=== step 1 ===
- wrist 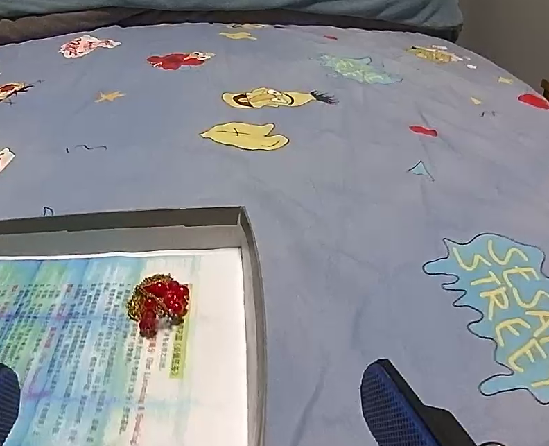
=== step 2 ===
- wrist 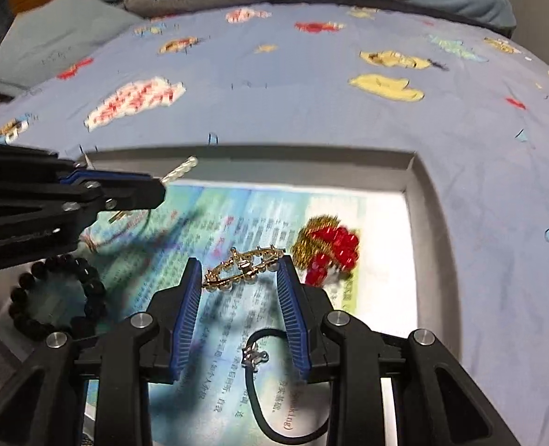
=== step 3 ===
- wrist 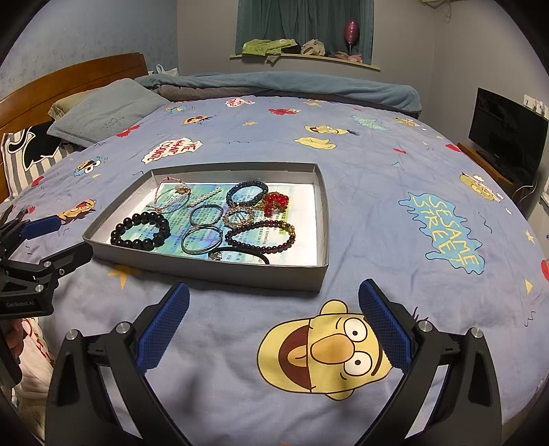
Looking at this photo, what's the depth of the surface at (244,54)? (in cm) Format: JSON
{"answer_cm": 169.5}
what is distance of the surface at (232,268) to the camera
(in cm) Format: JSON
{"answer_cm": 16.3}
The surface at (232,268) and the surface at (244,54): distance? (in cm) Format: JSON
{"answer_cm": 242.4}
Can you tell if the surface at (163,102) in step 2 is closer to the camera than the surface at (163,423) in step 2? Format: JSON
{"answer": false}
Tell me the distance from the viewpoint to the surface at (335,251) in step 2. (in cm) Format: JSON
{"answer_cm": 15.7}
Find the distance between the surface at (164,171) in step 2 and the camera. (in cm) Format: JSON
{"answer_cm": 22.3}
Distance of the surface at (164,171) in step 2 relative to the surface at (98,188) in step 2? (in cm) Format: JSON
{"answer_cm": 11.5}
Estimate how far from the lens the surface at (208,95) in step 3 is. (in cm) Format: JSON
{"answer_cm": 103.7}
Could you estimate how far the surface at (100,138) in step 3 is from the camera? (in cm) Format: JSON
{"answer_cm": 58.8}
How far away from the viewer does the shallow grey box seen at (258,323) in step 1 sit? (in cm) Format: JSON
{"answer_cm": 21.3}
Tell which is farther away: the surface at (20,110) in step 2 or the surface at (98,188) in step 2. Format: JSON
{"answer": "surface at (20,110) in step 2"}
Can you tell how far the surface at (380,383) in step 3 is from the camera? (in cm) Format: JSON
{"answer_cm": 11.6}
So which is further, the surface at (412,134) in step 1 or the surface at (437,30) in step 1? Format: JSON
{"answer": "surface at (437,30) in step 1"}
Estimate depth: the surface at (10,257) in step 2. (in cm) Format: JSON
{"answer_cm": 6.7}
